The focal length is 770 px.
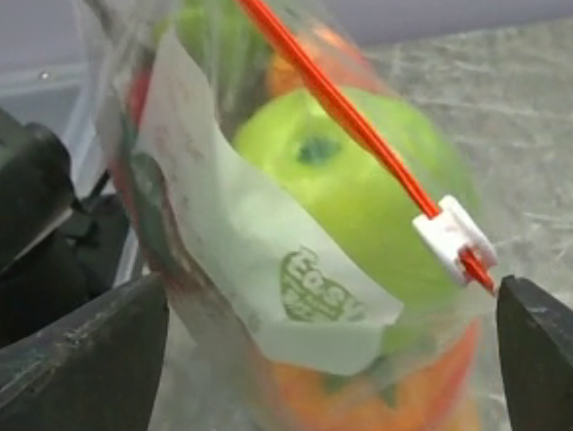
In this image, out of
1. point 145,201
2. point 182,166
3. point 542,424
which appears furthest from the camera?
point 145,201

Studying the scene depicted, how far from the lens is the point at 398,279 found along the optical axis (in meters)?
0.184

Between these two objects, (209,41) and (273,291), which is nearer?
(273,291)

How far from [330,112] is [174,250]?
0.277 feet

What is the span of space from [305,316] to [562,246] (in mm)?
305

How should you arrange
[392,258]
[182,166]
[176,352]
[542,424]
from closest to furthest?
[542,424] < [392,258] < [182,166] < [176,352]

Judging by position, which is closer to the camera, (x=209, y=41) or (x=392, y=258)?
(x=392, y=258)

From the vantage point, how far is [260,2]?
0.198 meters

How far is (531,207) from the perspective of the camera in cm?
47.6

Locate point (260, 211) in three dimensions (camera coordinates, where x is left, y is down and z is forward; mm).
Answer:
(6, -1, 192)

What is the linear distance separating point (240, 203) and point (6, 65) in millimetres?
598

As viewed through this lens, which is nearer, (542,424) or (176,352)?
(542,424)

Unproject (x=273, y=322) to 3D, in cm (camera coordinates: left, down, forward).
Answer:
(0.3, 2.7, 19.4)

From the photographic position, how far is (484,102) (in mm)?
557

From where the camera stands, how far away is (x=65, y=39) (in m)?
0.703

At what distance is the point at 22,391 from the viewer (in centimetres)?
9.2

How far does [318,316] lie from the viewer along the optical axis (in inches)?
7.43

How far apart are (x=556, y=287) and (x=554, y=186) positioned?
83 millimetres

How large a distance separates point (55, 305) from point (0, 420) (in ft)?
1.279

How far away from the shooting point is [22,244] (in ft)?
1.343

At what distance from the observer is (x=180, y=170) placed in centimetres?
22.7

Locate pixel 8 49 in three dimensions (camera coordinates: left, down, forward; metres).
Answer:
(0.250, -0.150, 0.713)

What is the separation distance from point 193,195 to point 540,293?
0.116 m
